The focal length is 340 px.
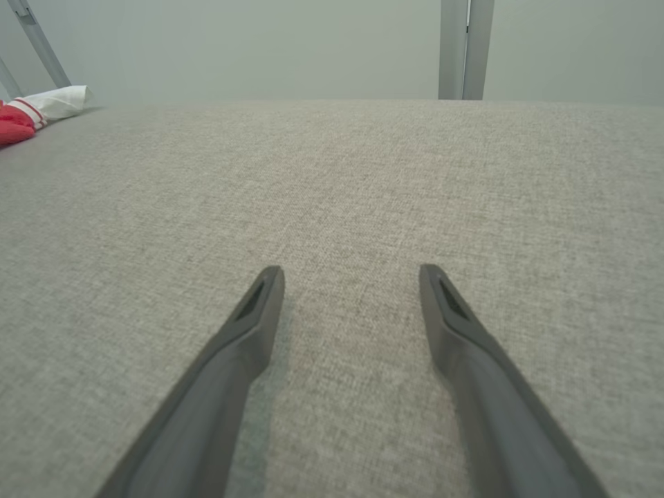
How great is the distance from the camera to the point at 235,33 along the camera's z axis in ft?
2.072

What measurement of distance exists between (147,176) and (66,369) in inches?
5.07

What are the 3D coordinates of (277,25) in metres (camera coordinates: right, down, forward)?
(-0.095, -0.390, 0.589)

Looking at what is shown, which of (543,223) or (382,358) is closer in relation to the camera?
(382,358)

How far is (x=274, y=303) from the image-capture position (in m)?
0.099

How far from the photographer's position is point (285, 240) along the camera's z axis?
0.449 feet

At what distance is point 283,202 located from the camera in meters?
0.159

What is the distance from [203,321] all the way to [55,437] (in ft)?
0.160

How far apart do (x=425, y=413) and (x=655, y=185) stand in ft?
0.447

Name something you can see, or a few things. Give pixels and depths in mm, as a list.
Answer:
- desk (339, 173): 172 mm

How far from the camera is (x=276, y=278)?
4.07 inches

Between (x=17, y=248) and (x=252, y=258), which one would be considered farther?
(x=17, y=248)

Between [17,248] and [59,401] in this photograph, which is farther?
[17,248]

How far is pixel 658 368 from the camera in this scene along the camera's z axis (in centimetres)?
7.9

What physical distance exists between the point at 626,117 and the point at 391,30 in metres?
0.433

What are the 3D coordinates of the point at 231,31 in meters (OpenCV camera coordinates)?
(-0.187, -0.406, 0.632)

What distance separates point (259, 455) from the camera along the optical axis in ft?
0.265

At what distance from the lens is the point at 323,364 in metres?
0.095
